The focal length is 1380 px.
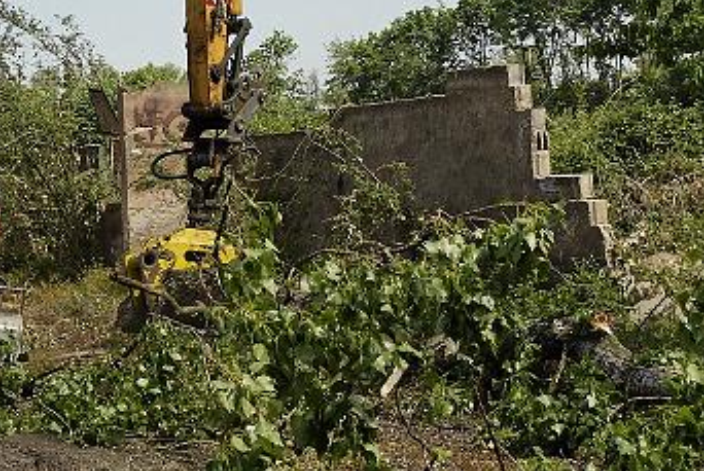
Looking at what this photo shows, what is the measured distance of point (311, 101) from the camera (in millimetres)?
17206

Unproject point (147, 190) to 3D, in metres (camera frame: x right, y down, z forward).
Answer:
(-2.09, -0.46, 14.05)

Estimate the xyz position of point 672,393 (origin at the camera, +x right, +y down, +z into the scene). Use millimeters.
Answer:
(1075, 531, 4866)

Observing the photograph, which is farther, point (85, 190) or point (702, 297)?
point (85, 190)

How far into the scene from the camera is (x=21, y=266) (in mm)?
15298

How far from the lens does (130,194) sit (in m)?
13.9

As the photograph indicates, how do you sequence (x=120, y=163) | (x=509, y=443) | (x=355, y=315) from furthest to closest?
(x=120, y=163) > (x=509, y=443) > (x=355, y=315)

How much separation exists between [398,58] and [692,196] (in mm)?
28093

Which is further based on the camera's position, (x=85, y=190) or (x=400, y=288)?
(x=85, y=190)

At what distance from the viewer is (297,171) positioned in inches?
551

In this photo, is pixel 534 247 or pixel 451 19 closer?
pixel 534 247

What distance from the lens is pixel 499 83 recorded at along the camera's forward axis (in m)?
11.7

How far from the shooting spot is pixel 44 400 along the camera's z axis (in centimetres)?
785

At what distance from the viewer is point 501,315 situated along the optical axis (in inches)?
195

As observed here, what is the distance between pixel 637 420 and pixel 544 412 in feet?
1.10

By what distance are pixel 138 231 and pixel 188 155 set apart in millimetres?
2915

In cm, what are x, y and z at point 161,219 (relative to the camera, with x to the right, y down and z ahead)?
(-196, -17, 1414)

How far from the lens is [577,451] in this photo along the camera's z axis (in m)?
6.40

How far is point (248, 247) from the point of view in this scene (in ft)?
16.6

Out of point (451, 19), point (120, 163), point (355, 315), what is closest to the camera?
point (355, 315)

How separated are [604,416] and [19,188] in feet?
34.0

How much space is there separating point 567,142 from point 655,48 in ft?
19.5

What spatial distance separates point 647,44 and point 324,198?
514 cm
